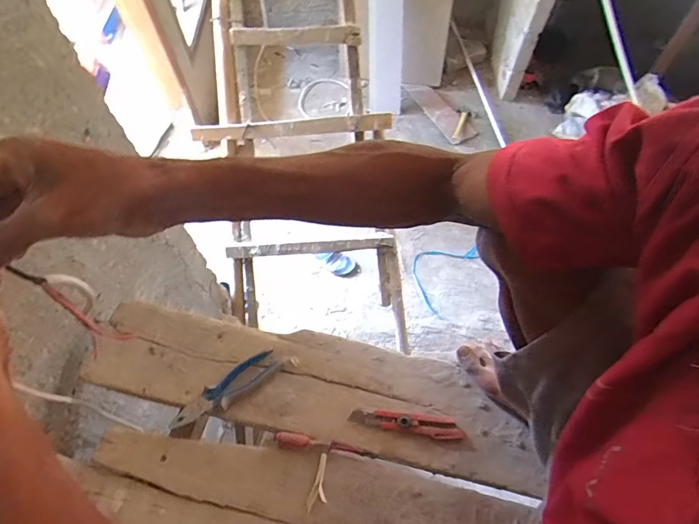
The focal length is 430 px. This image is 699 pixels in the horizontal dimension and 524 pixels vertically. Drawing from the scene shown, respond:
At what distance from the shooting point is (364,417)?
68.4cm

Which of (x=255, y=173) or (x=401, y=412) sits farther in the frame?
(x=401, y=412)

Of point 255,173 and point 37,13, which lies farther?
point 37,13

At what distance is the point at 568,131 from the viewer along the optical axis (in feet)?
8.480

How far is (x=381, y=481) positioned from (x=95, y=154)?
586mm

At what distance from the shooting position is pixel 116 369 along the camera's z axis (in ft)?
2.417

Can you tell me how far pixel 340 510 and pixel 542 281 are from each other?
1.556 ft

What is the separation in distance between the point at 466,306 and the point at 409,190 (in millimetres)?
1721

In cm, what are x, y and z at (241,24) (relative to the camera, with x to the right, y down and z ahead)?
(-37.0, -81.0, 148.1)

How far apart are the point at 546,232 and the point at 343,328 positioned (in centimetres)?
176.5

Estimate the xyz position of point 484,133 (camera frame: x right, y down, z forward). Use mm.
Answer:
(787, -752, 2539)

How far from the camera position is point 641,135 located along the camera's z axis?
0.749 feet

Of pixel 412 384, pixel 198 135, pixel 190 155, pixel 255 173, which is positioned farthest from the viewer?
pixel 190 155

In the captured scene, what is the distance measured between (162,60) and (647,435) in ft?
7.786

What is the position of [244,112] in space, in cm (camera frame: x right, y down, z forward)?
(-37.1, -53.0, 154.0)

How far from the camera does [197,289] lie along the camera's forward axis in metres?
1.508

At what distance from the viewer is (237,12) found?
1.457m

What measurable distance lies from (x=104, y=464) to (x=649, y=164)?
0.785 meters

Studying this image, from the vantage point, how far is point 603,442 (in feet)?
0.962

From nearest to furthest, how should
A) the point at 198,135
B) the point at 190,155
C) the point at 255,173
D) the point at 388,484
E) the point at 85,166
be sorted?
the point at 85,166 → the point at 255,173 → the point at 388,484 → the point at 198,135 → the point at 190,155

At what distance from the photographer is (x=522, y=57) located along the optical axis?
2.477m

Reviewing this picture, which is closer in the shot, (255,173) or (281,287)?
(255,173)

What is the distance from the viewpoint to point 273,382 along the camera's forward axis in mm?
724
